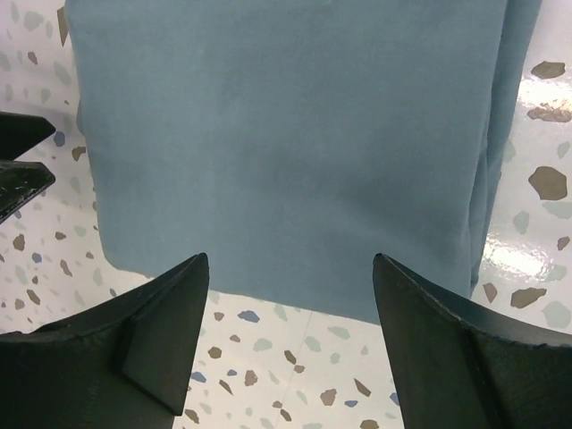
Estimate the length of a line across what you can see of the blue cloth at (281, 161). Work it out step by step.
Real size: about 26.4 cm
Opposite edges: (90, 161), (500, 161)
Apparent size = 500 - 90 = 410 px
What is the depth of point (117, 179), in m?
0.25
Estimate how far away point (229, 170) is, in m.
0.23
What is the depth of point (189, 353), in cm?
12.2
